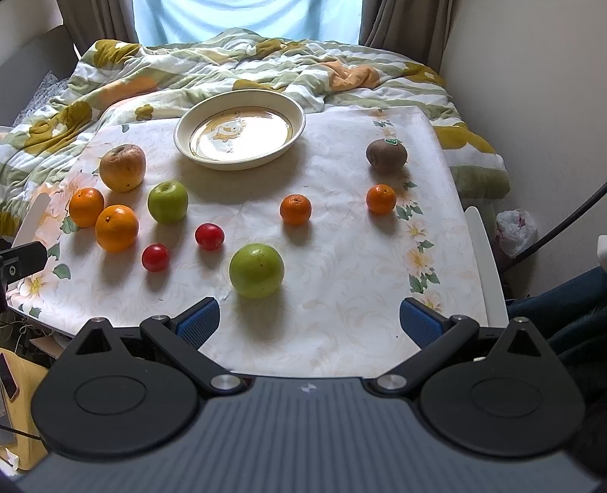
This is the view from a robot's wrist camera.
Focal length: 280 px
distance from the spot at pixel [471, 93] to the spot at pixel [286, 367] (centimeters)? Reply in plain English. Approximately 121.6 centimeters.
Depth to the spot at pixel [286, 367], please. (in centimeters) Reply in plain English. Maybe 23.7 centimeters.
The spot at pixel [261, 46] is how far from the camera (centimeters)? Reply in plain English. Somewhere near 103.6 centimeters.
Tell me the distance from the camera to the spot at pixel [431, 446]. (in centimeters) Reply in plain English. Estimated at 3.5 centimeters.
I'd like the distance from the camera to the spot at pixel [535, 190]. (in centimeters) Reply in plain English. 63.9 centimeters or so.
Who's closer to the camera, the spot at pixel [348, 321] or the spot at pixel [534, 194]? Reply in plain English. It's the spot at pixel [348, 321].
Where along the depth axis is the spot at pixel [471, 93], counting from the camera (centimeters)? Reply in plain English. Estimated at 92.9 centimeters.
